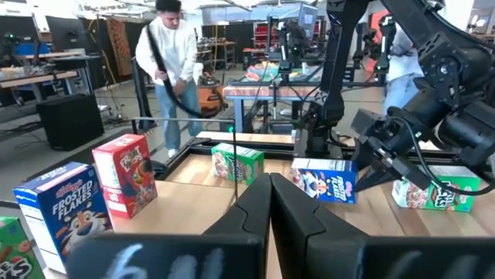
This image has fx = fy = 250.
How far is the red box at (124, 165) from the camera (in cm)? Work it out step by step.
Real size ~ 12.7 cm
Edge pixels: (117, 138), (137, 212)
Size in pixels = sqrt((137 - 117)**2 + (212 - 138)**2) = 77 px
Depth = focal length * real size / size in pixels = 250 * 12.7 / 77 = 41.2 cm
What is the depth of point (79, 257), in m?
0.035
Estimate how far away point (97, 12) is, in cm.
435.1
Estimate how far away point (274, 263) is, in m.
0.370
